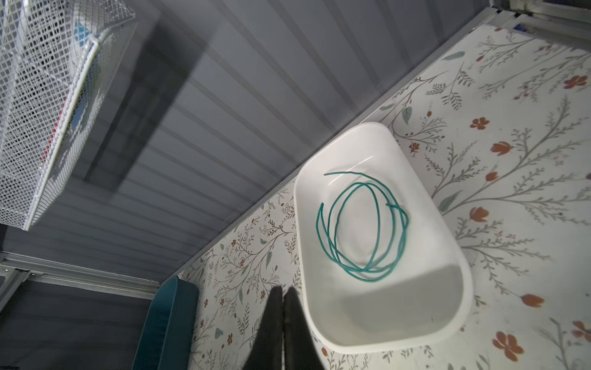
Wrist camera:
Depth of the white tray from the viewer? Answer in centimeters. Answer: 22.2 cm.
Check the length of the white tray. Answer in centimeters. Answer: It comes to about 24.0 cm.
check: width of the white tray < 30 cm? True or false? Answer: true
